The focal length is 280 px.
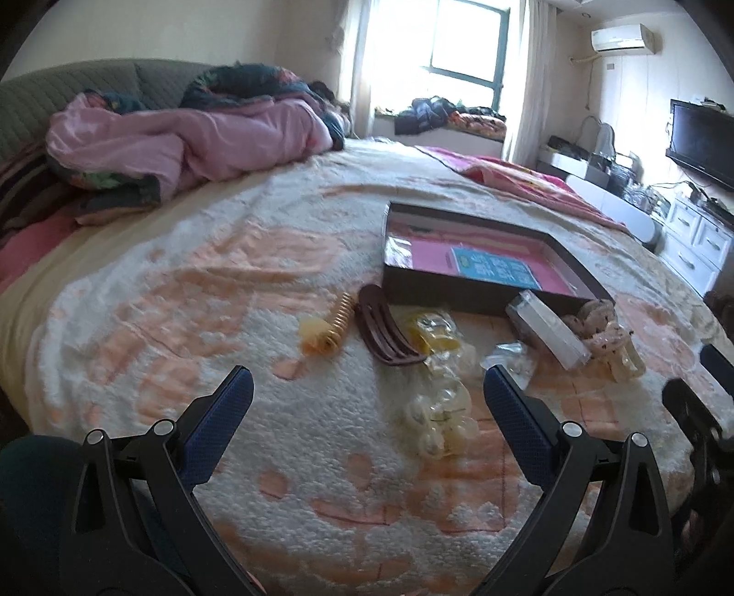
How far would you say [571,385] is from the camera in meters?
0.19

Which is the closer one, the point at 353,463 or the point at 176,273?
the point at 353,463

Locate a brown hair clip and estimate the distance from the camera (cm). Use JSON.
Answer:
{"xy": [383, 333], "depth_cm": 22.4}

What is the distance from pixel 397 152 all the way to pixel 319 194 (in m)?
0.89

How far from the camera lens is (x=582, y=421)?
0.504 ft

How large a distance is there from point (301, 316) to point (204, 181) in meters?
0.60

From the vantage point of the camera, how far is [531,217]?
2.055 ft

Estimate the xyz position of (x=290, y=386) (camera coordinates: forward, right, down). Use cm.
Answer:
(17.9, -5.1, 6.3)

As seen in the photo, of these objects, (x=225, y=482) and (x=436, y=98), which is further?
(x=436, y=98)

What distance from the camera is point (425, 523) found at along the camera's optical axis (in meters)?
0.11

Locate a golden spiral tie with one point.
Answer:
[332, 328]

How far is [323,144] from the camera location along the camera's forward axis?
0.96 meters

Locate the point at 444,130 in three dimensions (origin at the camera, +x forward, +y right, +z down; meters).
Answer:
(2.441, 0.787, -1.636)

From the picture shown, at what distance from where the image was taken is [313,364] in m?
0.20

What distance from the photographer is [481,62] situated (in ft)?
7.76

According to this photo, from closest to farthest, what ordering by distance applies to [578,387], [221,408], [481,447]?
[221,408], [481,447], [578,387]

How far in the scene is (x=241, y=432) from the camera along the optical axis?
14.7 centimetres

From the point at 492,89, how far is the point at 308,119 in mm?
3113

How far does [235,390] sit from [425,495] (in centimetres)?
11.8
